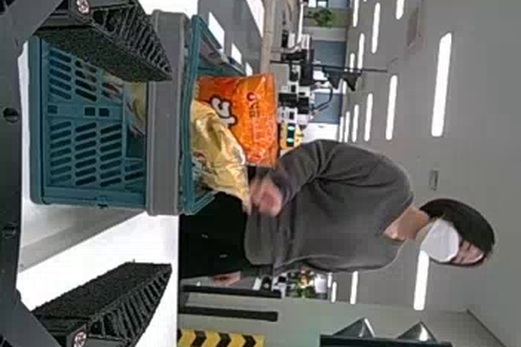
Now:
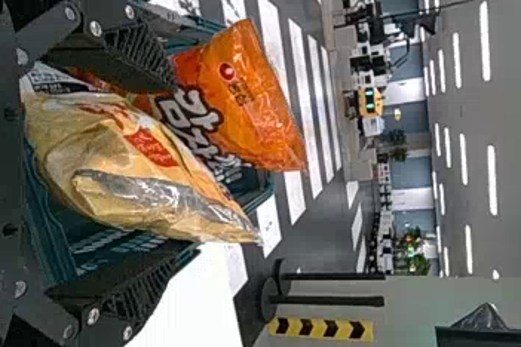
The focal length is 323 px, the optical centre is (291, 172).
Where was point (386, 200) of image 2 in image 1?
hidden
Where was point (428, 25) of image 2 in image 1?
[350, 82]
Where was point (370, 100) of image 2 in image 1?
[291, 134]
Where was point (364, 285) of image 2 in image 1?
[260, 302]
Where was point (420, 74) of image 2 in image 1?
[337, 122]
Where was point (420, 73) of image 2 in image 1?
[337, 120]
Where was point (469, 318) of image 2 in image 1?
[347, 329]
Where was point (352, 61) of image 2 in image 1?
[280, 96]
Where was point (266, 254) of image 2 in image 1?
hidden
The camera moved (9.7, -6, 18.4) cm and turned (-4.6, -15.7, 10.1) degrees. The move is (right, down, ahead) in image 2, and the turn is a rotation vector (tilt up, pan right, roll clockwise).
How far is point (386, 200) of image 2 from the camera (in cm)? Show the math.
Match in image 1: hidden, so can't triangulate
Depth: about 1350.1 cm
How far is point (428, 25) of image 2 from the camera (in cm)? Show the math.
Match in image 1: (350, 82)
Lens distortion: small
Without the rotation = (350, 82) rotated by (4.6, 15.7, -10.1) degrees = (430, 25)
Parallax in x = 430 - 428 = 2 px, too small to triangulate
Depth: about 547.7 cm
